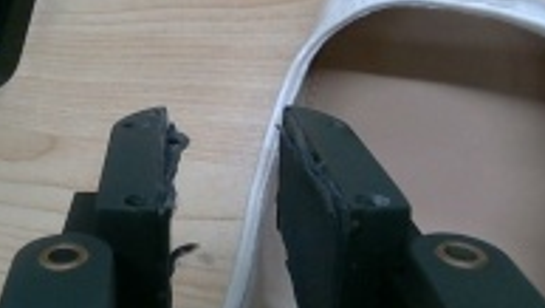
the white flat shoe at pixel [484, 156] or the spot at pixel [46, 97] farther away = The spot at pixel [46, 97]
closest between the spot at pixel [111, 103] and the spot at pixel [77, 272] = The spot at pixel [77, 272]
the spot at pixel [145, 46] distance from viewpoint = 188 mm
the spot at pixel [111, 103] to the spot at pixel [77, 272] straight line = 127 mm
the spot at pixel [419, 151] camera depth = 167 mm
